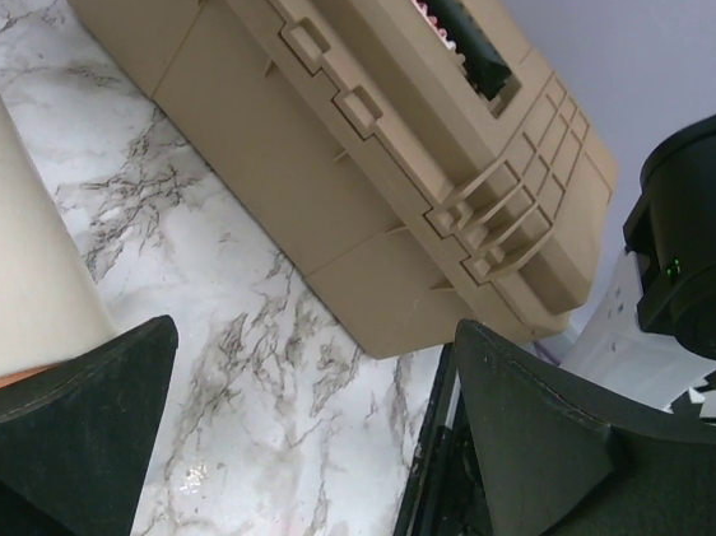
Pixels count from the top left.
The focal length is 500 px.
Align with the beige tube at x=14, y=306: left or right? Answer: left
